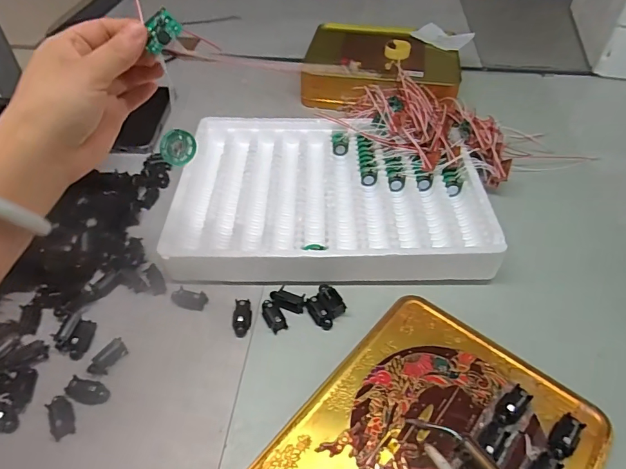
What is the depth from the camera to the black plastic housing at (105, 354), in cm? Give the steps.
Opposite edges: (87, 371), (121, 338)
Real size across the view ≈ 4.2 cm
Size in the image = √((121 − 87)² + (371 − 338)²) = 47 px
Focal length ≈ 430 px
Distance from the camera = focal length × real size ÷ size in the image = 430 × 4.2 ÷ 47 = 38.4 cm
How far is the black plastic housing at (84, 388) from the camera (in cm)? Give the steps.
Opposite edges: (64, 387), (108, 399)
Real size across the view ≈ 3.8 cm
Size in the image = √((108 − 64)² + (399 − 387)²) = 46 px
Distance from the camera = focal length × real size ÷ size in the image = 430 × 3.8 ÷ 46 = 35.5 cm
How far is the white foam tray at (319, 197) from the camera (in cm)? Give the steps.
Opposite edges: (159, 236), (505, 236)
Real size across the view ≈ 39.9 cm
Size in the image = 505 − 159 = 346 px
Distance from the camera = focal length × real size ÷ size in the image = 430 × 39.9 ÷ 346 = 49.6 cm
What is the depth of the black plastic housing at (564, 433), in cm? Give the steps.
Opposite edges: (578, 420), (553, 456)
Real size across the view ≈ 3.3 cm
Size in the image = √((578 − 553)² + (456 − 420)²) = 44 px
Distance from the camera = focal length × real size ÷ size in the image = 430 × 3.3 ÷ 44 = 32.2 cm
